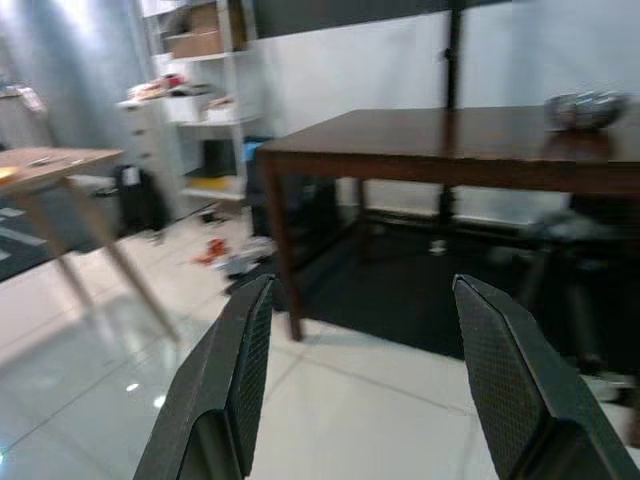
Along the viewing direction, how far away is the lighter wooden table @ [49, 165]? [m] about 1.040 metres
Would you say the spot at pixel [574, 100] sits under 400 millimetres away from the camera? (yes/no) no
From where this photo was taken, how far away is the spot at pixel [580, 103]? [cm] about 85.4 centimetres
